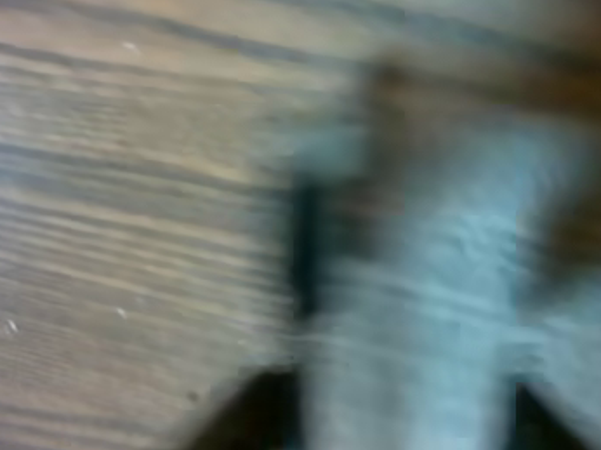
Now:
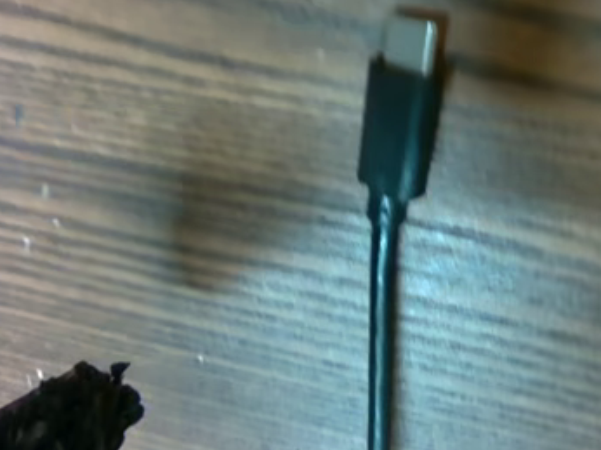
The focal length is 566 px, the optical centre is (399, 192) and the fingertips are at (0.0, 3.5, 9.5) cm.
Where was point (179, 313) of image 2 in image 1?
[93, 273]
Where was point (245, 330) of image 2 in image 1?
[148, 288]
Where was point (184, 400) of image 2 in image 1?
[117, 346]
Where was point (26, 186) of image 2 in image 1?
out of view
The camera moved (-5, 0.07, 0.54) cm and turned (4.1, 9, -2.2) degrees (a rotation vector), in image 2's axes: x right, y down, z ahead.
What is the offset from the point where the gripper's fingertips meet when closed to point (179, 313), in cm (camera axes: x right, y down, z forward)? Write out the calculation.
Match in image 1: (93, 273)
Lens distortion: small
Corrected for the turn = (93, 273) rotated by (-4.1, -9, 2.2) degrees = (-43, 311)
Shift in x = -43 - 179 = -222 px
Pixels from centre = -43 - 399 = -442 px
Depth = (focal length · move right - pixels from centre · move ahead) / shift = (566 · (-5) - (-442) · 0.54) / (-222) = (-2830 - (-238.68)) / (-222) = -2591.32 / (-222) = 11.7 cm
Right of the camera = (x - centre x) · depth / focal length = (179 - 399) · 11.7 / 566 = -4.5 cm
Down from the camera = (y - centre y) · depth / focal length = (313 - 192) · 11.7 / 566 = 2.5 cm
From the fingertips = (right, down, depth) - fingertips = (-4.5, 2.5, 11.7) - (0.0, 3.5, 9.5) = (-4.5, -1.0, 2.2) cm
Between the fingers? no
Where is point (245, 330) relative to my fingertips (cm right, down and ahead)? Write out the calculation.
Match in image 1: (148, 288)
Lens distortion: small
Corrected for the turn = (148, 288) rotated by (-4.1, -9, 2.2) degrees = (23, 328)
Shift in x = 23 - 245 = -222 px
Pixels from centre = 23 - 399 = -376 px
Depth = (focal length · move right - pixels from centre · move ahead) / shift = (566 · (-5) - (-376) · 0.54) / (-222) = (-2830 - (-203.04)) / (-222) = -2626.96 / (-222) = 11.8 cm
Right of the camera = (x - centre x) · depth / focal length = (245 - 399) · 11.8 / 566 = -3.2 cm
Down from the camera = (y - centre y) · depth / focal length = (330 - 192) · 11.8 / 566 = 2.9 cm
From the fingertips = (right, down, depth) - fingertips = (-3.2, 2.9, 11.8) - (0.0, 3.5, 9.5) = (-3.2, -0.6, 2.3) cm
Between the fingers? no
